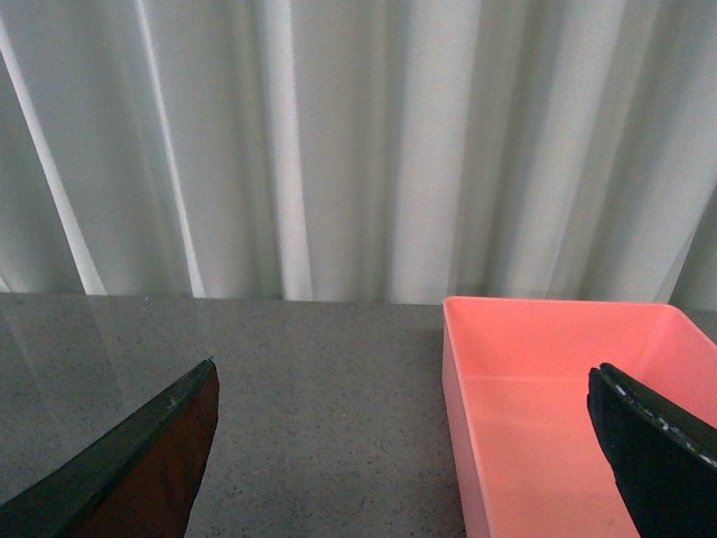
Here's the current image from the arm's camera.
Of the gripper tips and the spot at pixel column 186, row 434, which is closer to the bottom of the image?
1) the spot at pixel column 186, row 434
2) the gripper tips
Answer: 1)
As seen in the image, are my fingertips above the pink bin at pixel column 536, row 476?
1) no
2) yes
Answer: 2)
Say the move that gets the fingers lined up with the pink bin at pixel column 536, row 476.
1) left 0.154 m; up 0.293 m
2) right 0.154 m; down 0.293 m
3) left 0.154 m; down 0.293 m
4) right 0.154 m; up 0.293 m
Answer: 2)
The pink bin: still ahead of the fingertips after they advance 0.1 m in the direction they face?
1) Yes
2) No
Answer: 1)
